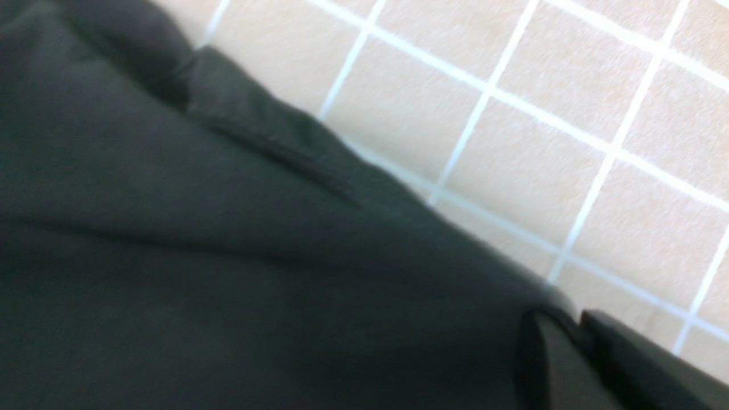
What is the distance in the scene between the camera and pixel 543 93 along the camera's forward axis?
183 millimetres

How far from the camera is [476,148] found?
0.179m

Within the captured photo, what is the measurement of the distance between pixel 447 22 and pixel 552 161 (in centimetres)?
6.2

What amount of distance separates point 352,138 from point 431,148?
0.090 feet

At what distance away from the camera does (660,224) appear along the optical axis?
0.179 m

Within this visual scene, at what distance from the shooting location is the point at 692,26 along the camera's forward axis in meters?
0.187

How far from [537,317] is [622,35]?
0.126 m

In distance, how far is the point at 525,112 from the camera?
182mm

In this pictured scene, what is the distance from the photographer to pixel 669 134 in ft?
0.597

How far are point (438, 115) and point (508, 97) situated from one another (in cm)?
2.6

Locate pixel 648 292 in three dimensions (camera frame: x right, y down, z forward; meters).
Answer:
(0.097, 0.028, 0.176)

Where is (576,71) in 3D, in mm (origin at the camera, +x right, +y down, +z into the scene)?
(75, -49, 184)

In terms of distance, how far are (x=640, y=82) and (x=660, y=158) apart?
0.092 ft

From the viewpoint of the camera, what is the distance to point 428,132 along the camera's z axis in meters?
0.180

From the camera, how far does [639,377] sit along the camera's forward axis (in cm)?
9.7

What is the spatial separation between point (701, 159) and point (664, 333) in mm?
62

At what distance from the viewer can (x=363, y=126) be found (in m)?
0.179

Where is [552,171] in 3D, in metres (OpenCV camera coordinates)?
(0.065, -0.013, 0.179)
